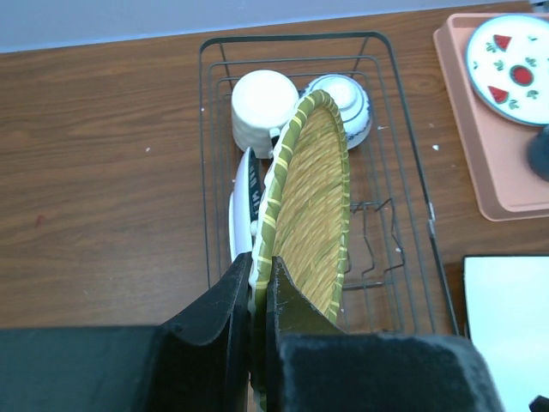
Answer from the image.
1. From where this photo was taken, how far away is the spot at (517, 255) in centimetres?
44.2 cm
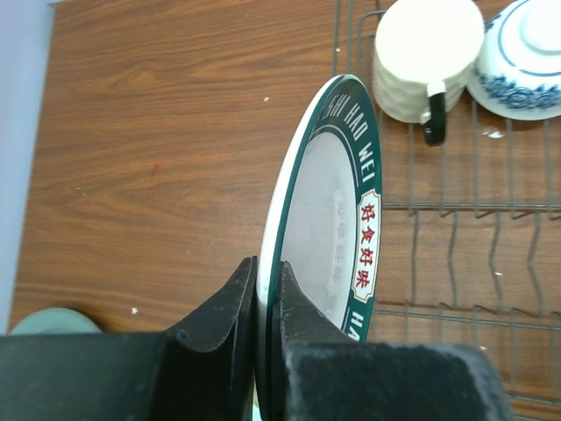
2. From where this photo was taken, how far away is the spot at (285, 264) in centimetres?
13.6 cm
